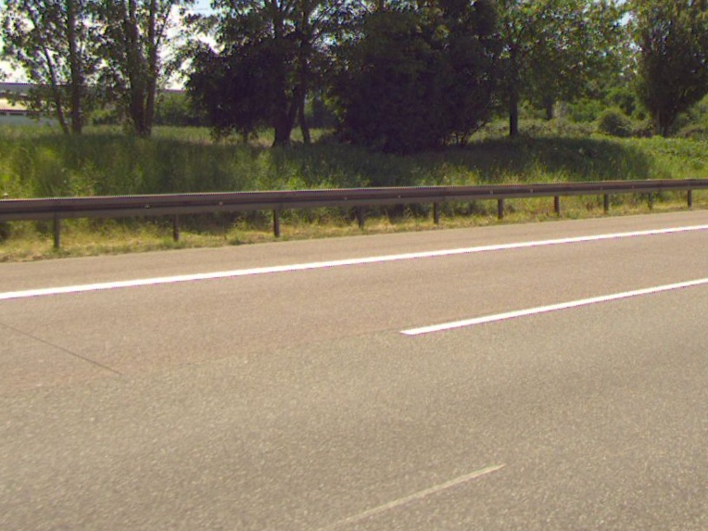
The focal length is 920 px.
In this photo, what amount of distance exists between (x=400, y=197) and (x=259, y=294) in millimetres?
8296

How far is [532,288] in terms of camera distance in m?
9.88

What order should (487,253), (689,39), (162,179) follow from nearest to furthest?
(487,253) < (162,179) < (689,39)

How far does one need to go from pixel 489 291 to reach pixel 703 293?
2218 millimetres

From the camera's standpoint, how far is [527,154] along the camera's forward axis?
87.3 ft

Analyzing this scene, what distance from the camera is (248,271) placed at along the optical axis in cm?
1173

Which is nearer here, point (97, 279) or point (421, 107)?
point (97, 279)

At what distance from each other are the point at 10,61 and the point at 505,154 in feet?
45.5

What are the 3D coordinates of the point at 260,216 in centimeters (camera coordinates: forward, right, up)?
(1782, -180, 91)

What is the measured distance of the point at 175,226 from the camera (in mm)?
16095

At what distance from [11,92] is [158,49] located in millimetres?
3932

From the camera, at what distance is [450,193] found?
60.2ft

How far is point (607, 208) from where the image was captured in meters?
22.3

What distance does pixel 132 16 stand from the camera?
2393 cm

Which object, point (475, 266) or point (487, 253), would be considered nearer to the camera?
point (475, 266)

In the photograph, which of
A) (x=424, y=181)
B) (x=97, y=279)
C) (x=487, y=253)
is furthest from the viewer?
(x=424, y=181)

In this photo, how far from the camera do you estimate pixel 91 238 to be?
14744 mm

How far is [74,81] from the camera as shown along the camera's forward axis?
22.7m

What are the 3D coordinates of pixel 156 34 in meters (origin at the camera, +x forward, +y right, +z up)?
(23.25, -5.12, 5.72)

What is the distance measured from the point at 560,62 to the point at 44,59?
1536 centimetres

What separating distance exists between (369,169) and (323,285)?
37.8ft

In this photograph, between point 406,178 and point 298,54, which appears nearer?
point 406,178

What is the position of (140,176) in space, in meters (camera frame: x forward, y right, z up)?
(17.46, -4.07, 1.63)
